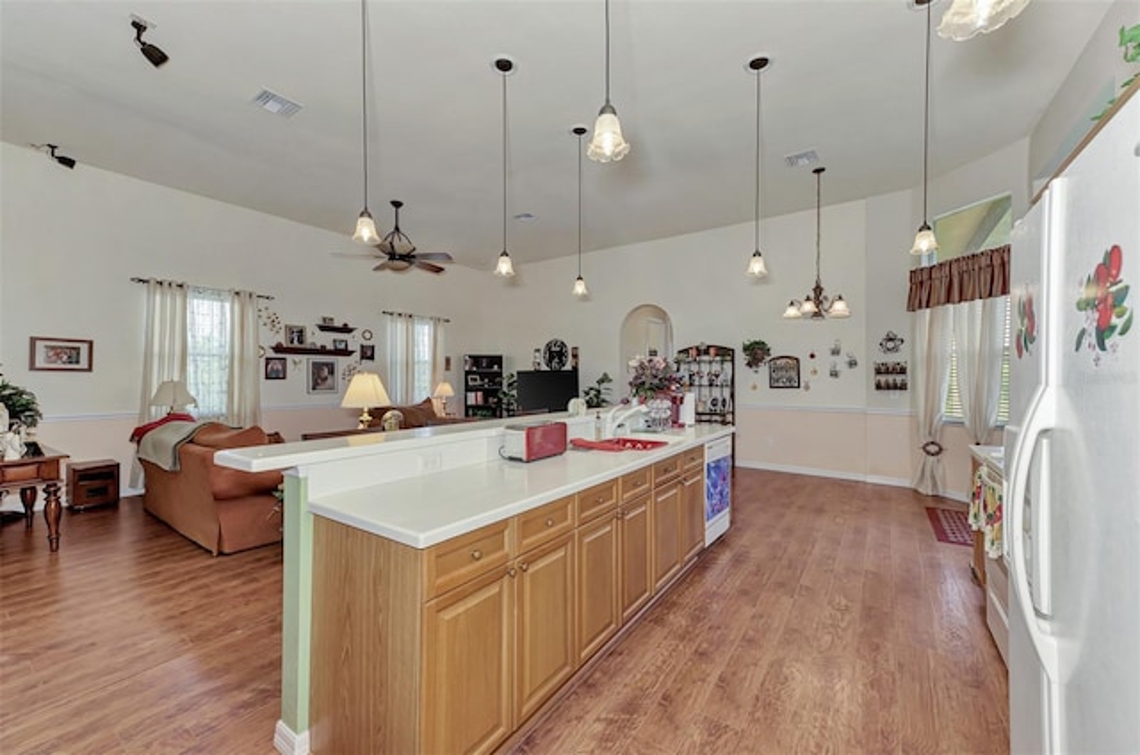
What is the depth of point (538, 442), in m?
2.500
